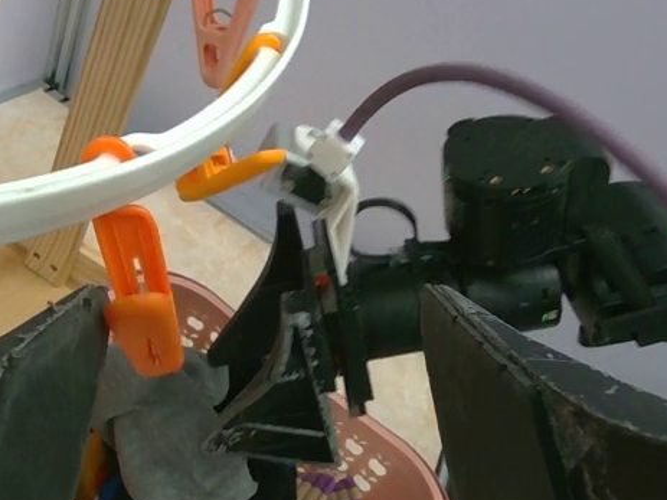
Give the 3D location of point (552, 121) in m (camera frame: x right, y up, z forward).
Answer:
(0.101, 0.060, 0.302)

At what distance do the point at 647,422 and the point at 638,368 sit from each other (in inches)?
32.80

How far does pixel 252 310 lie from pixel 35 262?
13.17 inches

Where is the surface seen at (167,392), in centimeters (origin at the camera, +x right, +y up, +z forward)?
(-10.7, -9.1, 39.4)

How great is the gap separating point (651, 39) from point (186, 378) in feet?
1.833

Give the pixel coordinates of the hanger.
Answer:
[3, 199]

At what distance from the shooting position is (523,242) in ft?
0.994

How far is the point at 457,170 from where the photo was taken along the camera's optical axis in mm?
288

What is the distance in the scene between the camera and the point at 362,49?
0.743m

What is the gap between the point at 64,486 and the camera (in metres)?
0.114

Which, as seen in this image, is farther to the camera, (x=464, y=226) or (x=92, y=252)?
(x=92, y=252)

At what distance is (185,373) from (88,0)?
65.7 cm

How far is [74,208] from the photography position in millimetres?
138

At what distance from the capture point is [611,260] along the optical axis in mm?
315

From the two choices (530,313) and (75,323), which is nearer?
(75,323)

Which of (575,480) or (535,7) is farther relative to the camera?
(535,7)

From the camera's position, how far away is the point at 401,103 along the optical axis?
76.2 centimetres

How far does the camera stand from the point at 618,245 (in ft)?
1.041
